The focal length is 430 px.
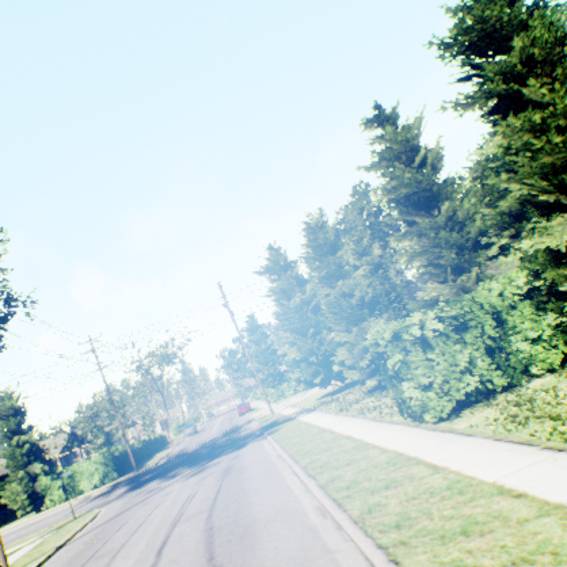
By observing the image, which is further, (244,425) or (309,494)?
(244,425)

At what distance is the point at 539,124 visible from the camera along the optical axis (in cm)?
1059

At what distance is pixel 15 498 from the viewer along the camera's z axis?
31.7m

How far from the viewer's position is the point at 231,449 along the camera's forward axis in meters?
23.5

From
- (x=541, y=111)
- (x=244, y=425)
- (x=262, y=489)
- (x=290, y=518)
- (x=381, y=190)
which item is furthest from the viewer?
(x=244, y=425)

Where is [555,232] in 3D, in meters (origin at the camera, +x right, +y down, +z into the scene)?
(5.86, -1.04, 10.40)

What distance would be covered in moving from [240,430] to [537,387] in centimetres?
2591

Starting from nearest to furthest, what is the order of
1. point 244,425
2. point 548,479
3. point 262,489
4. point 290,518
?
point 548,479
point 290,518
point 262,489
point 244,425

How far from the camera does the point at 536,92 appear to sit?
10.8 m

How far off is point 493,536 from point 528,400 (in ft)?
20.0

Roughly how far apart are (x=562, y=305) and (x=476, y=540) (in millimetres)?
7685

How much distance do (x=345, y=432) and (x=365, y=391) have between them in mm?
11309

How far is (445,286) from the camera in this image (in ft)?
62.8

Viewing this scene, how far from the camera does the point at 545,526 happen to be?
4753mm

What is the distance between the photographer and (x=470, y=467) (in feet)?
23.9

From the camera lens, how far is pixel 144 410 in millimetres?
66209

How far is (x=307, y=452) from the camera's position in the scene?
1372cm

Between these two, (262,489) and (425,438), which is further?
(262,489)

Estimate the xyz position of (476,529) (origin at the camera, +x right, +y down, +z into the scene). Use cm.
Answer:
(224, 292, 519)

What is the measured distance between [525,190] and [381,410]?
9.08 metres

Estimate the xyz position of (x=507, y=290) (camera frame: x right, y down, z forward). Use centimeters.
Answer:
(584, 28, 1229)

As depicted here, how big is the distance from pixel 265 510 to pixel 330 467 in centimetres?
205

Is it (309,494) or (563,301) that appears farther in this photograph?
(563,301)
